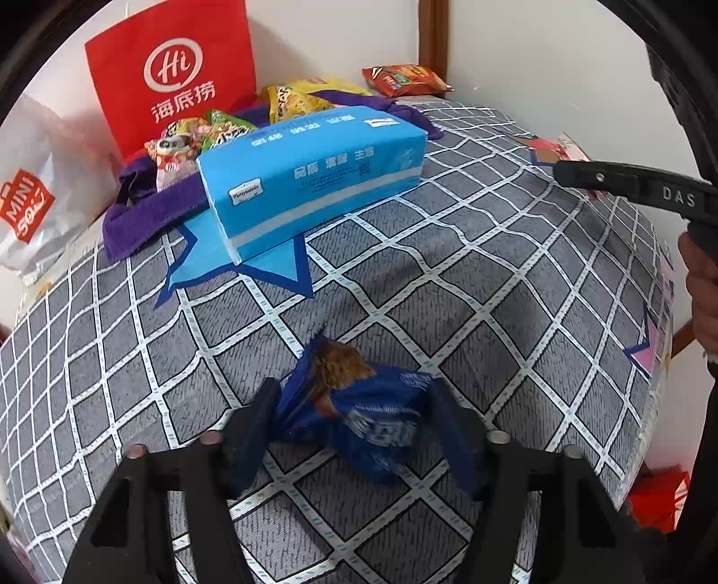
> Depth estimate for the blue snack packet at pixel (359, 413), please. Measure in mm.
I'd estimate 95 mm.
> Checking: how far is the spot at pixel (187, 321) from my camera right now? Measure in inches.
Estimated at 5.6 in.
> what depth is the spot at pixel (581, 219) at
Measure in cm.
The depth is 18.8 cm.
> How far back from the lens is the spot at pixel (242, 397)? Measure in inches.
I'd say 4.6 in.
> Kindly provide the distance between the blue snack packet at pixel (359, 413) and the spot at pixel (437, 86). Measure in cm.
67.9 cm
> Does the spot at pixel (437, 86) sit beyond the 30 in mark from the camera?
No
